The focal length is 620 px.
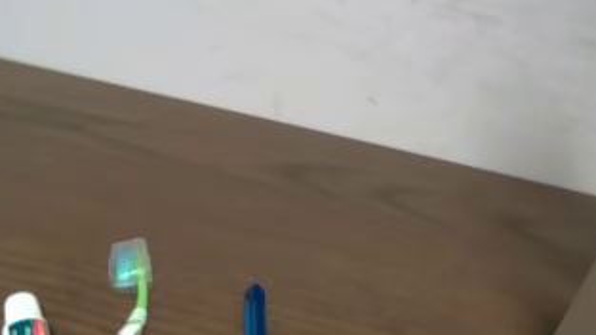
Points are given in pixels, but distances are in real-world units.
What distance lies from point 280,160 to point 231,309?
208 millimetres

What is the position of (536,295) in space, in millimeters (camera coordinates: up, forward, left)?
(-94, 439, -175)

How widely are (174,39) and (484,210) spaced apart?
329mm

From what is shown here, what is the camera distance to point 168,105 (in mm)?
608

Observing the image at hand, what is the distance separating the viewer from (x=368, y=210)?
505 mm

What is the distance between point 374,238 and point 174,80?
27.3 cm

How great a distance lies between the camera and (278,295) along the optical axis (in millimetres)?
385

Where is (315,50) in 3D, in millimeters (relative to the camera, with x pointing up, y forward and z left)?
(107, 592, -17)

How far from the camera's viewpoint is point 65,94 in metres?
0.585

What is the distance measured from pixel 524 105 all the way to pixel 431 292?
25.5 centimetres

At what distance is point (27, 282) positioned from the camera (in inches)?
13.97

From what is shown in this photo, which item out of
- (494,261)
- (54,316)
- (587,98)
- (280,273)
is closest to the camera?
(54,316)

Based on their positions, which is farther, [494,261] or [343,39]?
[343,39]

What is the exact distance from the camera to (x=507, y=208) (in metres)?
0.554

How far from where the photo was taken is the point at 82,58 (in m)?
0.623

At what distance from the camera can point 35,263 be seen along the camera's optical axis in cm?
36.9

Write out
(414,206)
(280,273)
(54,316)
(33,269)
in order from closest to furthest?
(54,316) < (33,269) < (280,273) < (414,206)

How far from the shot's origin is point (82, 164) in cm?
48.1

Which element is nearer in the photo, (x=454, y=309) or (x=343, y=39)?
(x=454, y=309)

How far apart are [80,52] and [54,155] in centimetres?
16.8

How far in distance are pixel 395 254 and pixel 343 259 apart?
0.044 meters

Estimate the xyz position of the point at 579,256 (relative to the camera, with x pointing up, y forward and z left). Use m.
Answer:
(-0.074, 0.504, -0.237)

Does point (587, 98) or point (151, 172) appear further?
point (587, 98)
